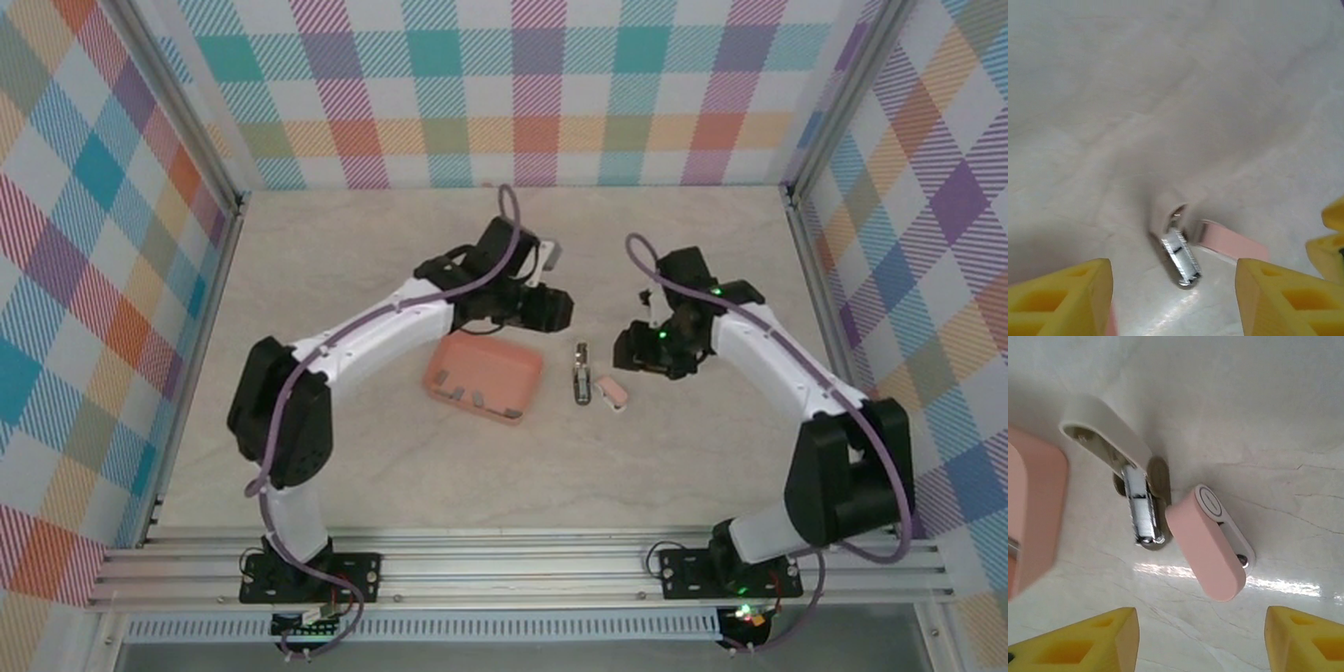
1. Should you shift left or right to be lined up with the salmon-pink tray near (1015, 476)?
left
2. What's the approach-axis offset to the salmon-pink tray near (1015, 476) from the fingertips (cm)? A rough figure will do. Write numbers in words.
sixteen centimetres
